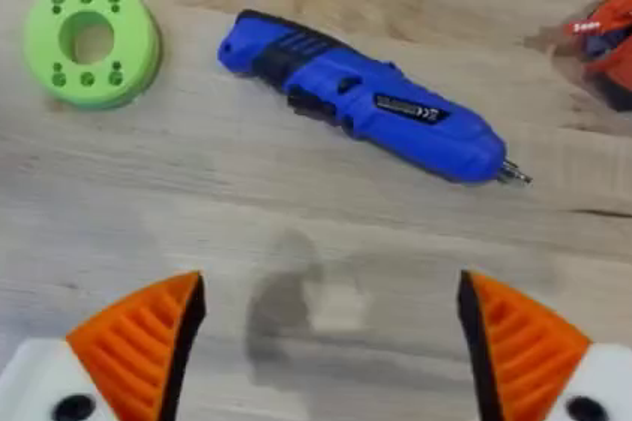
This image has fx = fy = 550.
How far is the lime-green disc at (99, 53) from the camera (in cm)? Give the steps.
Real size ≈ 8.9 cm
Edges: (26, 53), (160, 53)
Size in pixels = 160 - 26 = 134 px
Distance = focal length · real size / size in pixels = 550 · 8.9 / 134 = 36.5 cm
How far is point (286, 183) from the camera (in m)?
0.40
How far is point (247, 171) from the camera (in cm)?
39.5
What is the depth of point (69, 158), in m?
0.39
